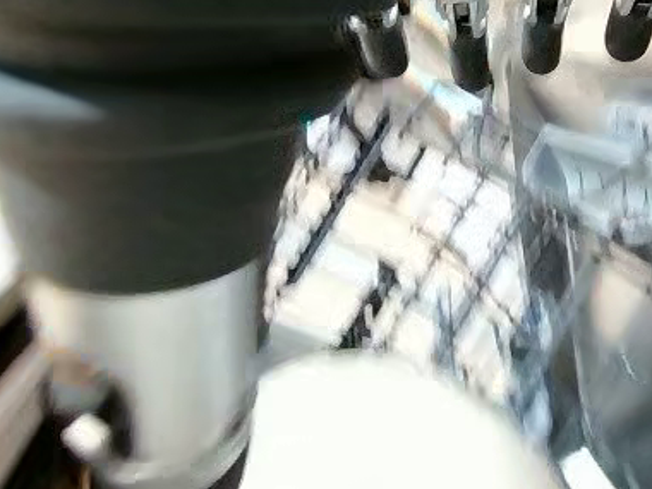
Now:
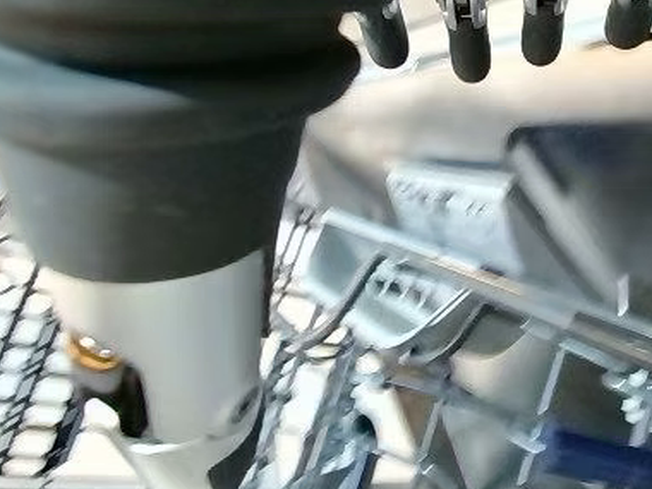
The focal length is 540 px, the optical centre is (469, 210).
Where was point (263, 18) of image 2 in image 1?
on the gripper
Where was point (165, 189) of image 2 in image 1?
on the gripper
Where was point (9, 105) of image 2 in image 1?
on the gripper
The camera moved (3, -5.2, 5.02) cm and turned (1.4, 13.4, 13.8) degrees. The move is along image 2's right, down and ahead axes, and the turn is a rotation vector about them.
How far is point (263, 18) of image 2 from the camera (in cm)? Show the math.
Same point in image 1: it moves with the camera, so can't triangulate
Depth by eye ≈ 5.2 cm
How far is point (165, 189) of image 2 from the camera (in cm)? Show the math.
Same point in image 1: it moves with the camera, so can't triangulate
Depth by eye ≈ 5.5 cm
